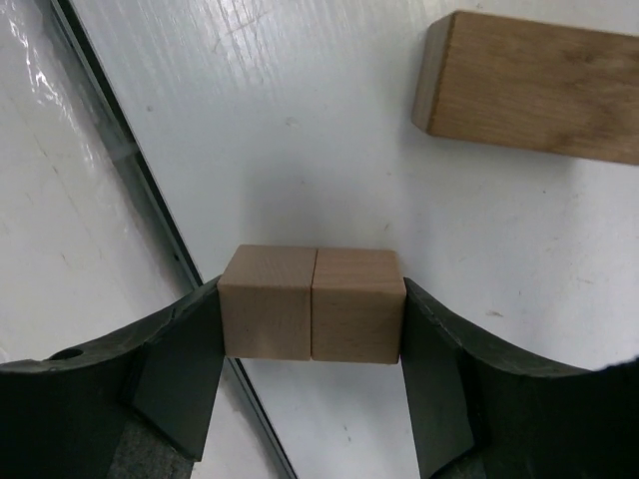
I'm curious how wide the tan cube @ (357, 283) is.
About 28 millimeters.

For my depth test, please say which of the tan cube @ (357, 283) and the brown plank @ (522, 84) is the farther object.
The tan cube.

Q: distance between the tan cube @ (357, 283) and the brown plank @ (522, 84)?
About 71 millimeters.

